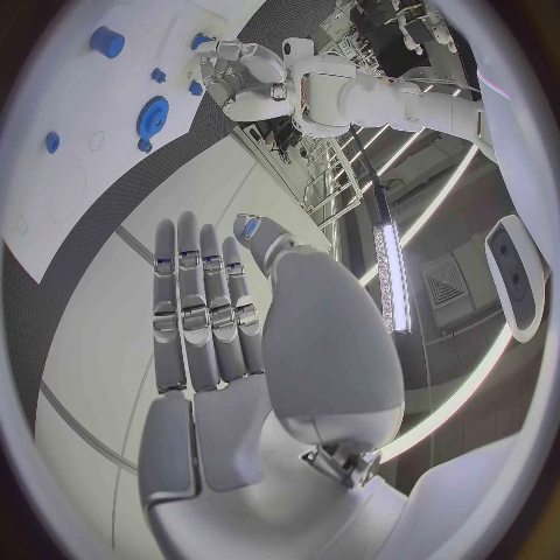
Can you measure the point at [396, 316] to the point at [209, 111]?
A) 0.788 metres
B) 0.558 metres
Answer:
A
How much further away from here is the point at [396, 316] than the point at [209, 111]?
A) 0.093 metres
B) 0.154 metres
Answer:
B
How far does the point at [182, 138] lie from the point of view of this shot?
A) 0.044 metres
B) 0.299 metres
C) 0.158 metres
D) 0.084 metres
Answer:
B
Find the distance between the point at [233, 155] and the point at [207, 121].
A) 1.500 metres
B) 0.494 metres
C) 0.861 metres
Answer:
C
Between the point at [384, 288] and the point at [389, 174], which is nearer the lens?
A) the point at [389, 174]
B) the point at [384, 288]
Answer:
B
Camera-to-point at [233, 155] range?
A) 1.082 metres
B) 0.512 metres
Answer:
A
Need depth of the point at [207, 121] from the camera.
A) 0.152 metres
B) 0.344 metres
C) 0.229 metres
D) 0.516 metres
Answer:
B
